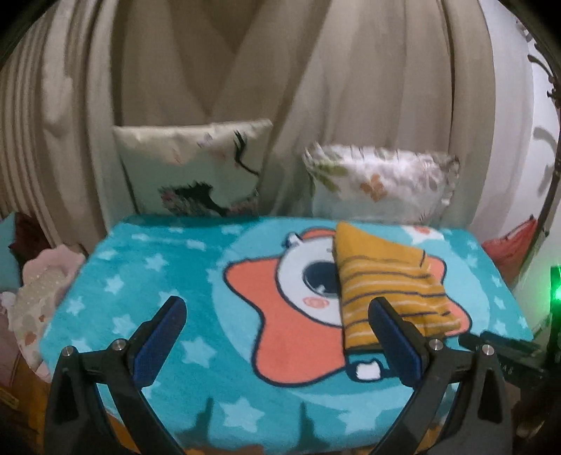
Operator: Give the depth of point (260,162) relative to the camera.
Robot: 46.1 centimeters
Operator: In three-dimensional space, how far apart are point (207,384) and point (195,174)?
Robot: 39.9 centimeters
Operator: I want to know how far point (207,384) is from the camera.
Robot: 22.8 centimeters
